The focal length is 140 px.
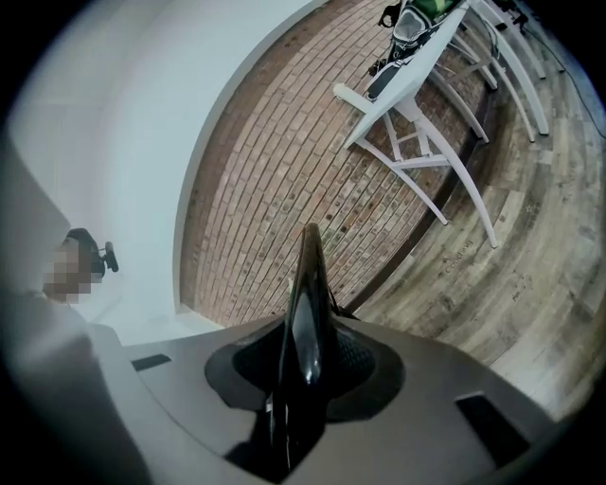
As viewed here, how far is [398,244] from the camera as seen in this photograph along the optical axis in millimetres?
822

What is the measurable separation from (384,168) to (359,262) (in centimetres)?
57.7

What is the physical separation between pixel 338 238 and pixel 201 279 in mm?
1121

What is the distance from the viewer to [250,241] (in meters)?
0.85

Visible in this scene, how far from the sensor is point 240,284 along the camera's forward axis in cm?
99.6

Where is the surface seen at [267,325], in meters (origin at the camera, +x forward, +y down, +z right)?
(0.087, 0.054, -0.026)

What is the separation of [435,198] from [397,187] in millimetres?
298

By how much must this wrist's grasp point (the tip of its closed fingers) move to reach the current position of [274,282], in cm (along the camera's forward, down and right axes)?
(86.4, 21.2, -21.9)

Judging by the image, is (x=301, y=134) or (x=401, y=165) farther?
(x=301, y=134)

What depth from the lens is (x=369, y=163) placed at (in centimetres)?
65.1

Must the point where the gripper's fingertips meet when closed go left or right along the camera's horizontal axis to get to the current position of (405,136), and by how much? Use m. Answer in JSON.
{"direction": "right", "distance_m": 0.359}

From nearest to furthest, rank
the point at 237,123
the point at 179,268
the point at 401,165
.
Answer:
the point at 401,165 < the point at 237,123 < the point at 179,268

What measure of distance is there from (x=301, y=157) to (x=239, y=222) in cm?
51.0

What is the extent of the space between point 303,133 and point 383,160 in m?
0.41

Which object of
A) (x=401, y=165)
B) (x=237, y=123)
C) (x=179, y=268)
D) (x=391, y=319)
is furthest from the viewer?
(x=179, y=268)

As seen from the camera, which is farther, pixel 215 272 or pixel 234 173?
pixel 215 272

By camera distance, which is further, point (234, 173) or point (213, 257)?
point (213, 257)

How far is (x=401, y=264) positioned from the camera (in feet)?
2.77

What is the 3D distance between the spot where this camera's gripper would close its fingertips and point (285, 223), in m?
0.72

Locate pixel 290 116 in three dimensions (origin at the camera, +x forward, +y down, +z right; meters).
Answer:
(0.575, -0.650, -0.082)

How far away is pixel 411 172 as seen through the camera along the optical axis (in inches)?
25.50

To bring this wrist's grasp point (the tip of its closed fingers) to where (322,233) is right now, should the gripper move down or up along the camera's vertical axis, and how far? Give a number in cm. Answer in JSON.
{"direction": "up", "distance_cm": 11.9}

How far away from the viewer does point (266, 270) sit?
0.93 meters

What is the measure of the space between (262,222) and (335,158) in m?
0.53

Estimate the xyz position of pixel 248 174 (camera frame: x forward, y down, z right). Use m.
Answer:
(0.700, -0.381, -0.314)

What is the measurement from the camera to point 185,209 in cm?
71.0

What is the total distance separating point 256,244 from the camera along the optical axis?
2.822 ft
